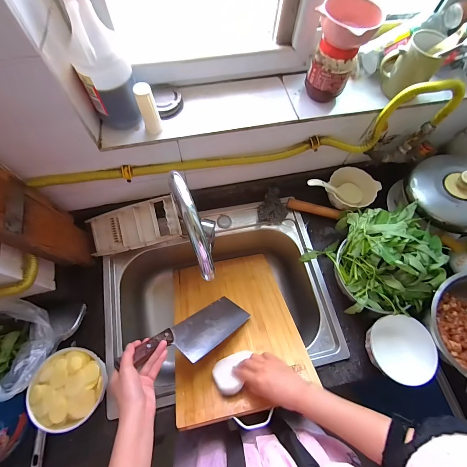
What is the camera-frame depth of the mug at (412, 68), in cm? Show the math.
Edge pixels: (381, 87), (445, 37)
Actual size parallel to the image plane ≈ 17.0 cm
Size in the image = √((445 - 381)² + (87 - 37)²) = 81 px
Focal length ≈ 260 px
Distance = focal length · actual size / size in the image = 260 · 17.0 / 81 = 54.6 cm
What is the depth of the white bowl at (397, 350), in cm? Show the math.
Edge pixels: (366, 350), (437, 351)
Actual size parallel to the image plane ≈ 15.8 cm
Size in the image = √((437 - 366)² + (351 - 350)²) = 71 px
Distance = focal length · actual size / size in the image = 260 · 15.8 / 71 = 57.9 cm
